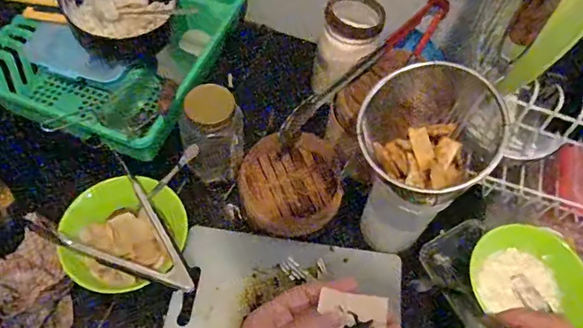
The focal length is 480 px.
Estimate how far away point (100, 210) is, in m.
0.583
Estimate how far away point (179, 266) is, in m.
0.552
